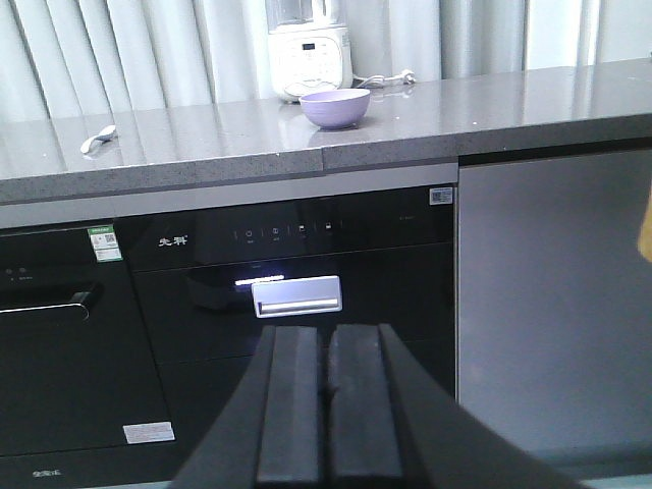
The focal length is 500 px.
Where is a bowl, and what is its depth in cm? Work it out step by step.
Position in the image: (335, 107)
Edges: (302, 109), (367, 109)
Size in the image = 367 - 302 = 65 px
Real size ≈ 11.9 cm
Distance from the camera = focal length * real size / size in the image = 500 * 11.9 / 65 = 91.5 cm
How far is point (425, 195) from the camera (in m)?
0.88
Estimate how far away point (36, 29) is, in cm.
135.6
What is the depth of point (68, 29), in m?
1.35
